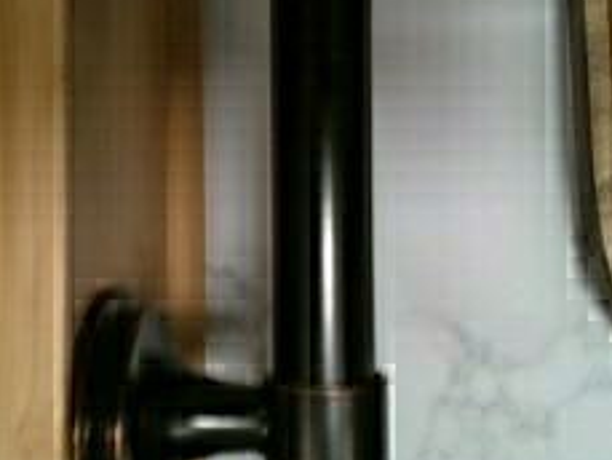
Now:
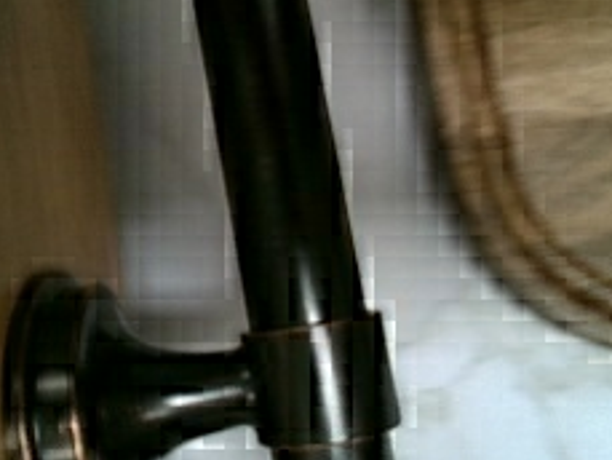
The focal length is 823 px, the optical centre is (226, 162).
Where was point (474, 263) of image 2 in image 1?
[601, 305]
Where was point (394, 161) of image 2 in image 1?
[532, 196]
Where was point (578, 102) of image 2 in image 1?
out of view
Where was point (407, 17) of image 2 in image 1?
[566, 60]
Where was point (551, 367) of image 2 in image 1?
out of view
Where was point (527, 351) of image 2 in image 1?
out of view
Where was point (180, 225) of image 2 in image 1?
hidden
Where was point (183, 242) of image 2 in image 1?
hidden
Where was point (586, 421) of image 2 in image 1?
out of view
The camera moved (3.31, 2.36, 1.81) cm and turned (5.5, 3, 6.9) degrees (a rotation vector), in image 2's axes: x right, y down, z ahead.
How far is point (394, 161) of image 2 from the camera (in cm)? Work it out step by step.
In image 1: (532, 196)
Lens distortion: small
Corrected for the turn = (532, 196) rotated by (-5.5, -3, -6.9) degrees = (492, 240)
Shift in x = 492 − 394 = 98 px
Pixels from centre = 492 − 226 = 266 px
Depth = (focal length × move right − pixels from centre × move ahead) ÷ shift = (823 × 3.31 − 266 × 1.81) ÷ 98 = (2724.13 − 481.46) ÷ 98 = 2242.67 ÷ 98 = 22.9 cm
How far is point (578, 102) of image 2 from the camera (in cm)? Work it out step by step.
In image 1: out of view, so can't triangulate
Estimated depth ≈ 21.1 cm
